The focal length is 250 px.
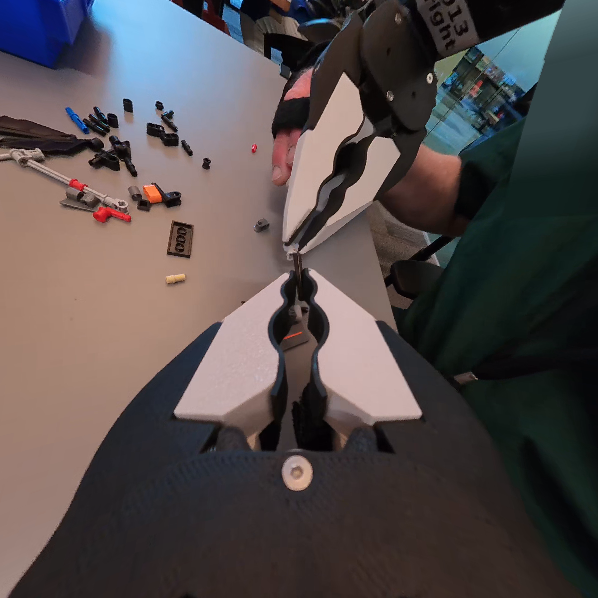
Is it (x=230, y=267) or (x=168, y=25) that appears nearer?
(x=230, y=267)

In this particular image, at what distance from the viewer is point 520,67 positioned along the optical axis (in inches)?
121.60

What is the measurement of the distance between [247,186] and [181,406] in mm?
246

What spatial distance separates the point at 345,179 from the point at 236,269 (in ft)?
0.35

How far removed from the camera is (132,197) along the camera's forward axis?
191 mm

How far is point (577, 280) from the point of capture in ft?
0.62

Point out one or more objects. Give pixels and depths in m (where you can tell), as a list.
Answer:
- thin black axle [298,275]
- tan pin [175,278]: 0.174 m
- dark plate [180,239]: 0.195 m
- grey table [97,323]: 0.145 m

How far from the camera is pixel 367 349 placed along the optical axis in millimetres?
82

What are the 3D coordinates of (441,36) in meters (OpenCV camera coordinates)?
(0.089, -0.164, 0.156)

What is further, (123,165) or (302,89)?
(123,165)

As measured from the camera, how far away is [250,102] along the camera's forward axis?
0.35 meters

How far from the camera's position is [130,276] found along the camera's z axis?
6.52 inches

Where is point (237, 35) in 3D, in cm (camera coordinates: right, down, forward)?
(-52.9, -226.2, 215.7)

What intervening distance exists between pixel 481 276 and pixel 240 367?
26.2cm

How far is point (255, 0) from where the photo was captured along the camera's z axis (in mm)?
1194

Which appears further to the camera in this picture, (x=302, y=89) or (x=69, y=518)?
(x=302, y=89)

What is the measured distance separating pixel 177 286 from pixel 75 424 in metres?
0.09

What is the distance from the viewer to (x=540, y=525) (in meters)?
0.18
